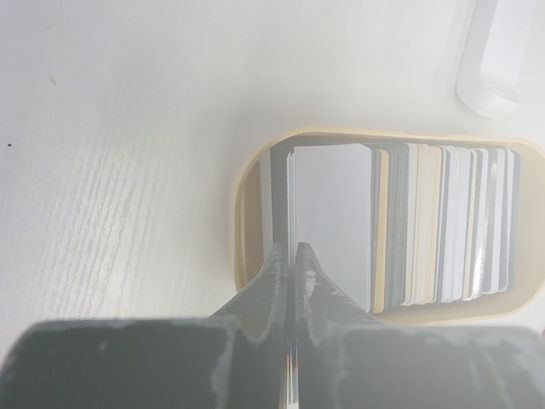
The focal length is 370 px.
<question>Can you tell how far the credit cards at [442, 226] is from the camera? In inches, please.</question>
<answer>7.5</answer>
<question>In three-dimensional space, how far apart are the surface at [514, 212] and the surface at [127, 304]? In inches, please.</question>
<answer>8.8</answer>
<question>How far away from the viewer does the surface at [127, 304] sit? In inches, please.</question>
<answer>7.7</answer>
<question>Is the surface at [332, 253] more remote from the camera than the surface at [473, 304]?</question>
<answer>No.</answer>
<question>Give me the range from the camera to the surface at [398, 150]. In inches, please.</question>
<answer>7.1</answer>
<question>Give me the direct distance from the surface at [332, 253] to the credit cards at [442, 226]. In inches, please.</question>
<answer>2.5</answer>
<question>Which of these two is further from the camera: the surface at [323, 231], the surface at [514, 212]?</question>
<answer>surface at [514, 212]</answer>
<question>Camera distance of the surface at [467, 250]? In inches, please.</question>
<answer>7.8</answer>
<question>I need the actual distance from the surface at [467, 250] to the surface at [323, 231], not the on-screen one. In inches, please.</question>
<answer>3.5</answer>
